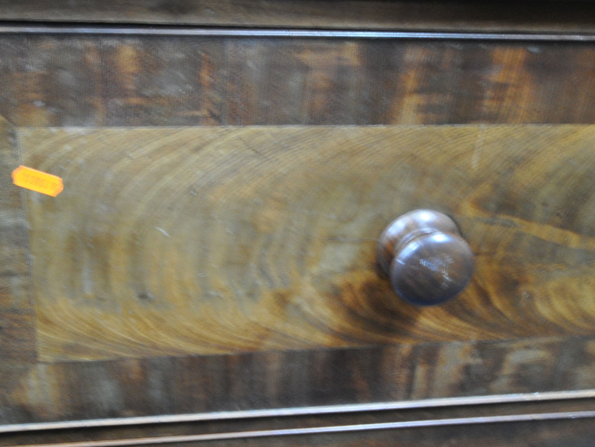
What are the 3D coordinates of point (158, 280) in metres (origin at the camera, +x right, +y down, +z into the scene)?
(-0.07, 0.03, 0.36)

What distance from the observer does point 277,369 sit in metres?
0.40

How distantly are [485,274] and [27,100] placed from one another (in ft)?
0.83

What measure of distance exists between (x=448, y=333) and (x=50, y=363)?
220 mm

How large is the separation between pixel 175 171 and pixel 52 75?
0.07 meters

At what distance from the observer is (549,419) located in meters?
0.45

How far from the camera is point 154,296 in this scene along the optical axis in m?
0.37

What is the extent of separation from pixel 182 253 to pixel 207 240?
0.01m

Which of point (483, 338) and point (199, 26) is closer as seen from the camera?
point (199, 26)

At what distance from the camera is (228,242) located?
36 cm

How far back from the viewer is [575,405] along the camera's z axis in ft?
1.48

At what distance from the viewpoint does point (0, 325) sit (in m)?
0.36

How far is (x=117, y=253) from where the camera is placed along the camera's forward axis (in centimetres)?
35

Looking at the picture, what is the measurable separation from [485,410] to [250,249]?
189 mm

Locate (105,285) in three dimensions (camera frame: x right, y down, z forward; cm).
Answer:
(-10, 3, 36)

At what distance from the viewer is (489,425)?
1.46 feet

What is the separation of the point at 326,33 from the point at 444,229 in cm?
12

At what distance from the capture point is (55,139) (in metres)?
0.32

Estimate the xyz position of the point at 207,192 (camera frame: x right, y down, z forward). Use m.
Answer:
(-0.04, -0.02, 0.35)

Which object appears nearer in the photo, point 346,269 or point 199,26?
point 199,26

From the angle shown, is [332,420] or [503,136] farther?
[332,420]
